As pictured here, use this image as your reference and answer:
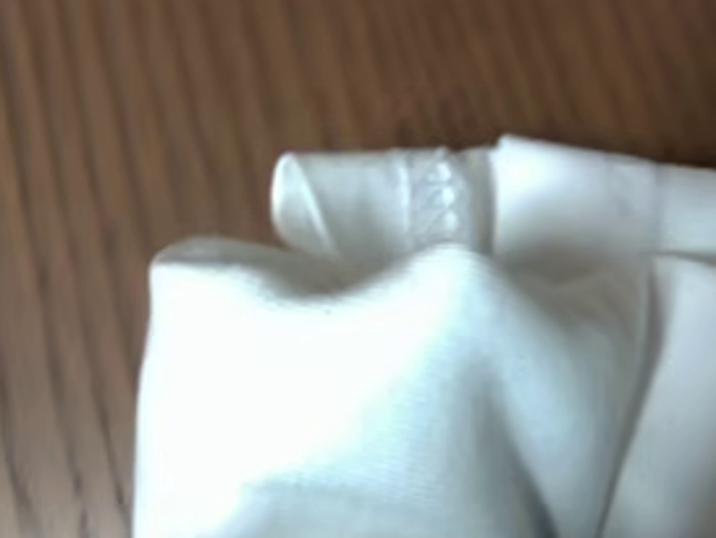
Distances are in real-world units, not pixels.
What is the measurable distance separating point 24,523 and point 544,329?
0.076m

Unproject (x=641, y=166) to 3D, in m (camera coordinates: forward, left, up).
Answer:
(0.112, -0.037, 0.013)

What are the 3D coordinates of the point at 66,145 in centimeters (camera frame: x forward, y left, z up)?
(12.7, 4.3, 1.8)

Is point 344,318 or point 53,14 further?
point 53,14

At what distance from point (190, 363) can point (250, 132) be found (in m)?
0.041

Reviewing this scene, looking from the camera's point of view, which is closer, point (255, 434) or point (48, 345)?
point (255, 434)

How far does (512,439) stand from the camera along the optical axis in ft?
0.292

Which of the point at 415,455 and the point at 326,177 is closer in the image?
the point at 415,455

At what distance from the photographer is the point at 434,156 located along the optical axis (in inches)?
4.56

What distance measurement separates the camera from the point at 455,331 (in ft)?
0.289

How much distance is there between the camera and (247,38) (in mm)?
128

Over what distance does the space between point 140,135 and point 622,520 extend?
8.5 centimetres

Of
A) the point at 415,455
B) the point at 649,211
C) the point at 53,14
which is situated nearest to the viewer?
the point at 415,455

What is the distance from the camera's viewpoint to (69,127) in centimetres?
12.7

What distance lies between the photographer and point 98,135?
0.127 m

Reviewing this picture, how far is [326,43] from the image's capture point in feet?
0.416

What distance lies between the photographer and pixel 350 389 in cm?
8.8

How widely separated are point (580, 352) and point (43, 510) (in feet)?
0.248

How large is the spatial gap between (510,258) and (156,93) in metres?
0.058

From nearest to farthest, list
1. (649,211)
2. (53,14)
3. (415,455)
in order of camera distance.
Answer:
(415,455)
(649,211)
(53,14)

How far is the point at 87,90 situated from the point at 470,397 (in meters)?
0.077

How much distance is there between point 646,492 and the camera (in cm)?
10.0

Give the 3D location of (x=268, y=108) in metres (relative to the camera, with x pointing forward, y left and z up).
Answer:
(0.125, 0.013, 0.023)
